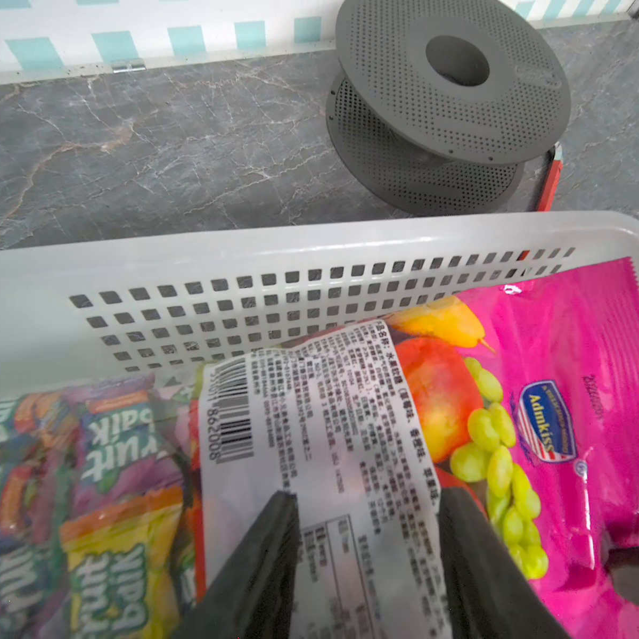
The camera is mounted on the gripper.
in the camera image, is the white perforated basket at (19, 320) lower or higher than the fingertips higher
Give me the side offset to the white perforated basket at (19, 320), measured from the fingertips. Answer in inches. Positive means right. -5.0
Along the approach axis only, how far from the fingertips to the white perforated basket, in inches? 2.1
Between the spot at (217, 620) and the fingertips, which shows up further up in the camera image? the fingertips
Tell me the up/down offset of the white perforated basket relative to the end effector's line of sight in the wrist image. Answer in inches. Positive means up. 1.0
